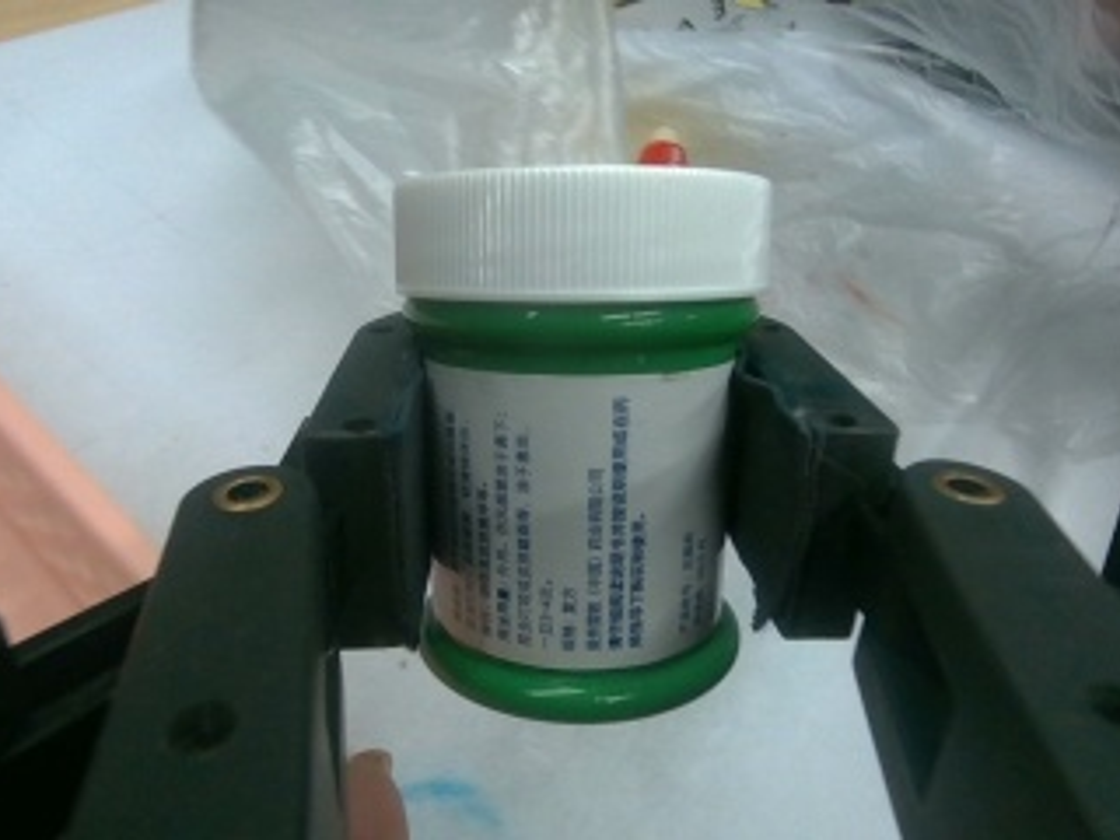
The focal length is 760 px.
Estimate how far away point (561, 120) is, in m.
0.21
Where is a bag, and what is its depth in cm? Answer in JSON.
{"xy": [904, 225], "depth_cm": 36.1}
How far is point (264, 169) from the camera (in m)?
0.32
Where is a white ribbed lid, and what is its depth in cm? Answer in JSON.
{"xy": [579, 232], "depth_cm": 8.2}
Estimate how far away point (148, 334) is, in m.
0.25
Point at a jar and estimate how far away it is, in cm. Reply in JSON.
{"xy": [579, 474], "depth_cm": 8.8}
